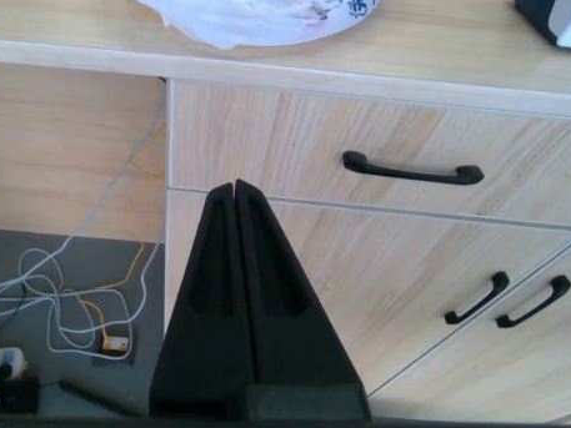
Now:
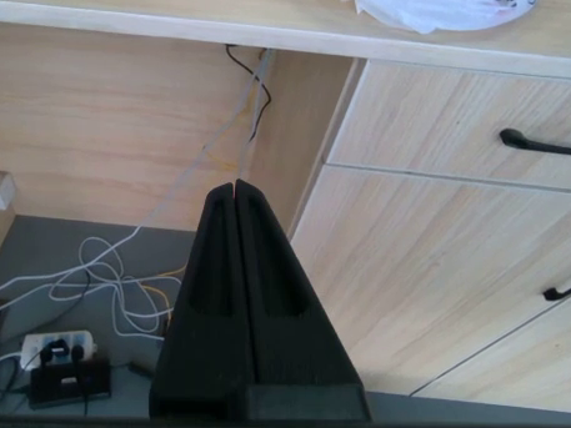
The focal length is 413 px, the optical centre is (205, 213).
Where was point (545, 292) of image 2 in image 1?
[445, 315]
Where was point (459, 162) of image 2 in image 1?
[310, 186]
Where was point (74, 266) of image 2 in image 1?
[10, 279]
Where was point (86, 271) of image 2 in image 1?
[23, 284]
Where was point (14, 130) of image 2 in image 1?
out of view
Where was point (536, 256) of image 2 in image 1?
[425, 280]
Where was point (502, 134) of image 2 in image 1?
[344, 157]
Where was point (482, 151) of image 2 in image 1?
[331, 175]
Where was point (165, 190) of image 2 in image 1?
[103, 200]
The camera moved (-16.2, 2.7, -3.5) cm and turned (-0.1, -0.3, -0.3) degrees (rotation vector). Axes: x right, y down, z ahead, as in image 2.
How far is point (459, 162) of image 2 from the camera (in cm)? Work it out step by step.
Same point in image 1: (310, 186)
Lens distortion: small
Without the rotation = (310, 186) rotated by (0.1, 0.3, 0.3) degrees = (312, 186)
Disparity in x = 312 − 459 = -147 px
Pixels from centre = 312 − 205 = 107 px
Depth = (focal length × move right − pixels from centre × move ahead) ÷ disparity = (413 × (-16.2) − 107 × (-3.5)) ÷ (-147) = (-6690.6 − (-374.5)) ÷ (-147) = -6316.1 ÷ (-147) = 43.0 cm
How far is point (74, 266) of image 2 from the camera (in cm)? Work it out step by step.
Same point in image 1: (10, 279)
Lens distortion: small
Without the rotation = (10, 279) rotated by (0.1, 0.3, 0.3) degrees = (12, 277)
Disparity in x = 12 − 74 = -62 px
Pixels from centre = 12 − 205 = -193 px
Depth = (focal length × move right − pixels from centre × move ahead) ÷ disparity = (413 × (-16.2) − (-193) × (-3.5)) ÷ (-62) = (-6690.6 − 675.5) ÷ (-62) = -7366.1 ÷ (-62) = 118.8 cm
